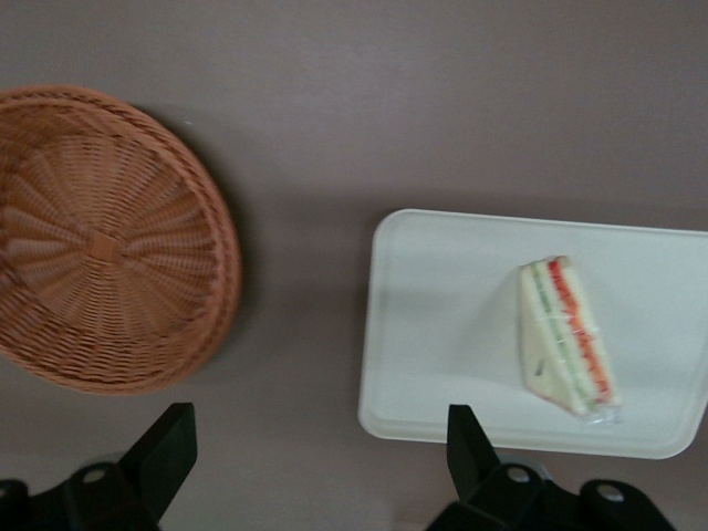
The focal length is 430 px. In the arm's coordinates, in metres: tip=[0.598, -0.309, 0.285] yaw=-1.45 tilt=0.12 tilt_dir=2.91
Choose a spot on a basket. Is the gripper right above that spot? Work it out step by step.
Basket: pixel (122, 259)
Going straight down, the gripper lands at: (354, 245)
Offset right in the picture ≈ -0.236 m
Offset up in the picture ≈ -0.010 m
Picture right, in the arm's axes = (cos(yaw), sin(yaw)) = (cos(-1.45), sin(-1.45)) = (0.121, -0.993)
Picture up, in the arm's axes = (-sin(yaw), cos(yaw)) = (0.993, 0.121)
Move = offset right · picture right + offset up · picture up = -0.236 · (0.121, -0.993) + (-0.010) · (0.993, 0.121) = (-0.038, 0.233) m
New position = tip + move = (0.598, -0.309) + (-0.038, 0.233) = (0.560, -0.076) m
Length of the move = √((-0.038)² + 0.233²) = 0.236 m
Lined up (within 0.02 m)? 0.236 ≥ 0.02, so no
